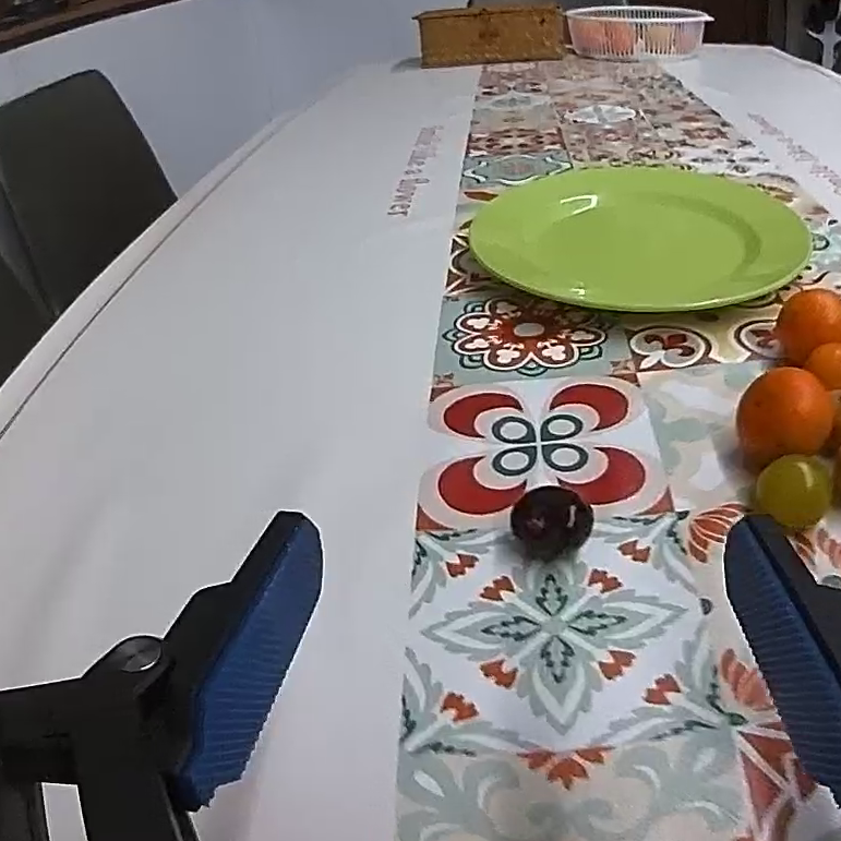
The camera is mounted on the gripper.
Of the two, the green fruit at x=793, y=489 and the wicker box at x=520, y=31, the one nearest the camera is the green fruit.
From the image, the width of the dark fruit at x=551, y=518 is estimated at 2.7 cm.
